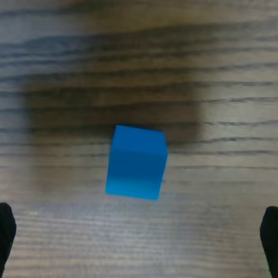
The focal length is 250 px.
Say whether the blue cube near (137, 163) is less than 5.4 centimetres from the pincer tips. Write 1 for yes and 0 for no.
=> 1
